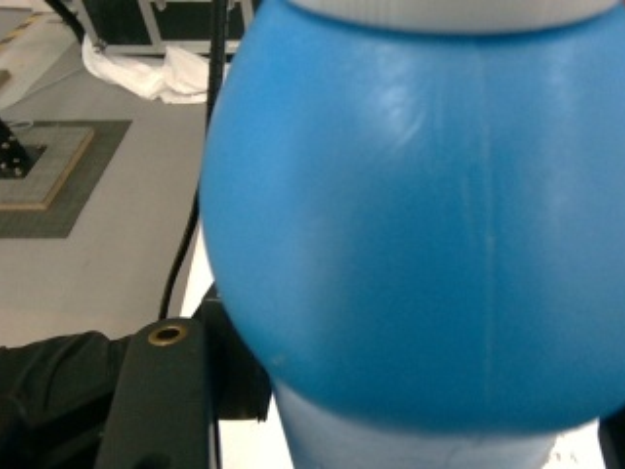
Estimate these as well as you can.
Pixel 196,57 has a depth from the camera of 171 cm.
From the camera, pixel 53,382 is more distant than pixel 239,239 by 36 cm.
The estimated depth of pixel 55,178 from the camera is 142 cm.
